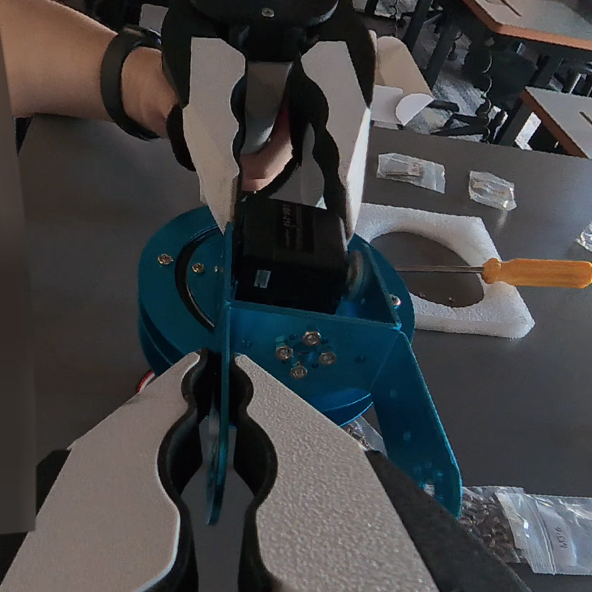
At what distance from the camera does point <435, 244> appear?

42.0 centimeters.

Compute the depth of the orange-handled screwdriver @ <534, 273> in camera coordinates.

37.4 centimeters.

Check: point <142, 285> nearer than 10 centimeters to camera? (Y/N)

N.

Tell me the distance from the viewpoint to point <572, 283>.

37.7 centimeters.

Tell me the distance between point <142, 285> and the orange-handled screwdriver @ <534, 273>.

28.3 centimeters.

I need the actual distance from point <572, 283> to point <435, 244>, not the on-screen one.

9.7 centimeters.

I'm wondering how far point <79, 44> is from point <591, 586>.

44.7 centimeters.

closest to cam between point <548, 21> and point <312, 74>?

Point <312, 74>.

